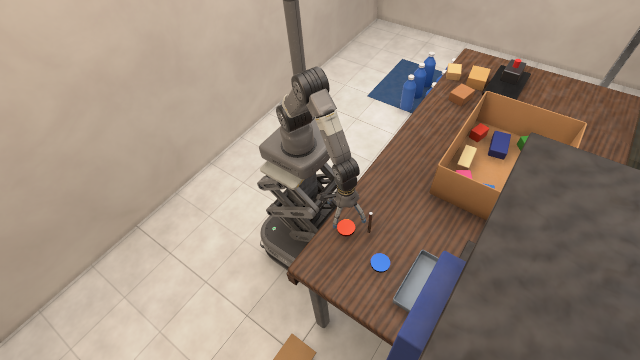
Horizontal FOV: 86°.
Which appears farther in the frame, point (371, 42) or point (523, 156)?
point (371, 42)

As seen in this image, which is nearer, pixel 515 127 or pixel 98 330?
pixel 515 127

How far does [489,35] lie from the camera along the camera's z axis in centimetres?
318.5

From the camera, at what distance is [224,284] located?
1.98 m

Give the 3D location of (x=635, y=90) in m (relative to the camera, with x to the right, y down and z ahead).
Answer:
(2.565, -0.728, 2.786)

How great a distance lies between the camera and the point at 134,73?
5.941 feet

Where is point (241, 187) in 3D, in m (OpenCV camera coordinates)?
(-0.552, 0.053, 2.412)

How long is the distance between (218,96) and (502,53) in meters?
2.63

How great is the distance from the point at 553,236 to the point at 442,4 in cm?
342.9

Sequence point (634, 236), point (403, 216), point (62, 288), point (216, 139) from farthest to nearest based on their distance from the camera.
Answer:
point (216, 139)
point (62, 288)
point (403, 216)
point (634, 236)

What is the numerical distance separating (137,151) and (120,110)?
281 mm

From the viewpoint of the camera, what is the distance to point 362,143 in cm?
260.4

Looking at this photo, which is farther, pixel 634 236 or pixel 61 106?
pixel 61 106

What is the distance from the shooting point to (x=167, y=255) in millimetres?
2116

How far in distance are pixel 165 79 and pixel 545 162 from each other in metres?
2.00

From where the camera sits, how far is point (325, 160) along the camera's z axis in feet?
4.58

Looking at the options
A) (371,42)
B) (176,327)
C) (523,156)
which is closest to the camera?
(523,156)

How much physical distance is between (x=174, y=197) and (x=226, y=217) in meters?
0.44

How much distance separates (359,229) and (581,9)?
9.027ft

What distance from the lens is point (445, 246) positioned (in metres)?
1.26

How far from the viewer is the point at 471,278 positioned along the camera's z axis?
0.40m

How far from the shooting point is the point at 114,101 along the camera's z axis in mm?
1788

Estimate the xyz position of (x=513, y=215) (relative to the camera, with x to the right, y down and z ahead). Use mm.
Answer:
(250, 46, 443)
